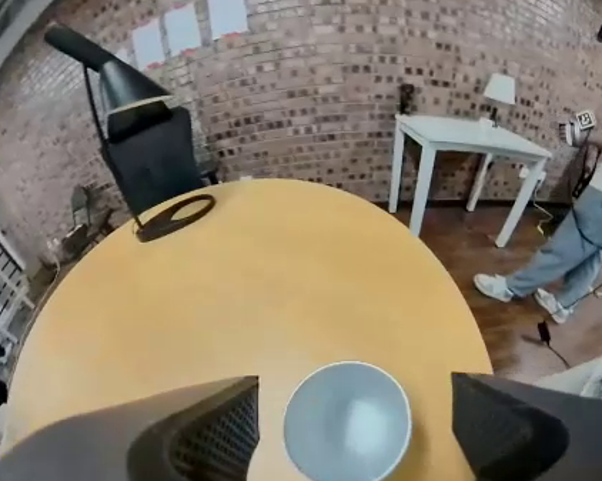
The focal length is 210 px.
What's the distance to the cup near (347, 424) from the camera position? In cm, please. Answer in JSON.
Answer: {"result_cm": 13.0}
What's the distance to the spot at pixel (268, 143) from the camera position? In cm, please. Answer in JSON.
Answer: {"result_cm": 142.4}
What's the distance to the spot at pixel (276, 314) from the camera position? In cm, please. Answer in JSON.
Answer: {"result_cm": 25.9}
